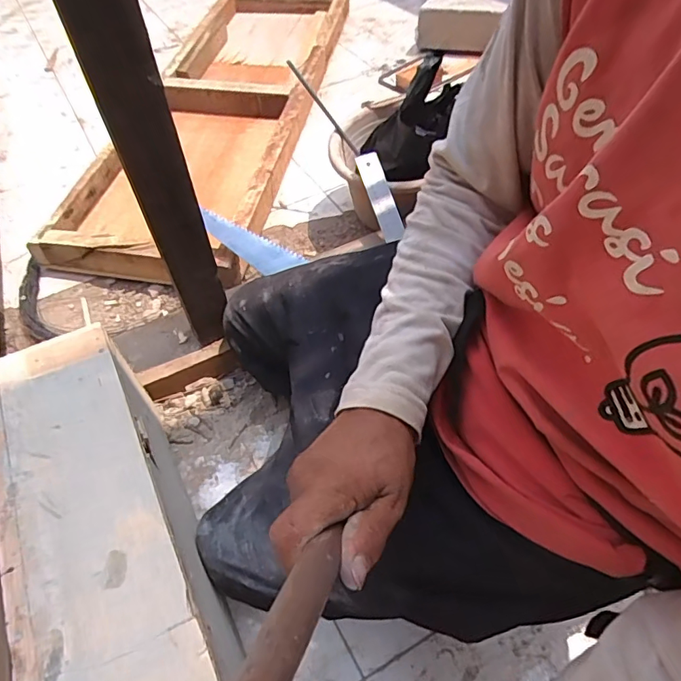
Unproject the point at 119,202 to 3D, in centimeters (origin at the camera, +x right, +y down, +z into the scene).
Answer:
(-47.3, -29.4, 102.7)

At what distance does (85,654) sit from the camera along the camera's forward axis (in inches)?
14.23

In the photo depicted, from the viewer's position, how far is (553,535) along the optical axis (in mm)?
347

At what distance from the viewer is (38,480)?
447mm

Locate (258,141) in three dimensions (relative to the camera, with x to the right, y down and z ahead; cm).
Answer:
(-20.1, -47.6, 119.2)

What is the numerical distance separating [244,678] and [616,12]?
0.31 metres

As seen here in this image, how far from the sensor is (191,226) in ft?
1.97

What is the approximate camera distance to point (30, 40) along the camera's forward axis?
1.59 m

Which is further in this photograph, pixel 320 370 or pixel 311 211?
pixel 311 211

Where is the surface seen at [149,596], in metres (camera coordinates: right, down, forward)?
(-0.159, 0.212, 0.388)

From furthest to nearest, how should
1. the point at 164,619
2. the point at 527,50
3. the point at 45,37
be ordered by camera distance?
1. the point at 45,37
2. the point at 164,619
3. the point at 527,50

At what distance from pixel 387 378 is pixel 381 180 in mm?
598

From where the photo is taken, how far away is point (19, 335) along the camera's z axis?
83.9 centimetres

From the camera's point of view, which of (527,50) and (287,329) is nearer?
(527,50)

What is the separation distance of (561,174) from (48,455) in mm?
493

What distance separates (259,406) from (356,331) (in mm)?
275

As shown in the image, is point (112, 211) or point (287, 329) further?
point (112, 211)

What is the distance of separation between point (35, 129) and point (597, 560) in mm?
1491

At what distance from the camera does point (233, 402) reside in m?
0.75

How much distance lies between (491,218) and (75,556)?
1.476 ft

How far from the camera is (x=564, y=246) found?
0.26m

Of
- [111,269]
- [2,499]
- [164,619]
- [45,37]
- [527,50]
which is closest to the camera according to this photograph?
[527,50]

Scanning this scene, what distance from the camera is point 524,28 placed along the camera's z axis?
304 millimetres
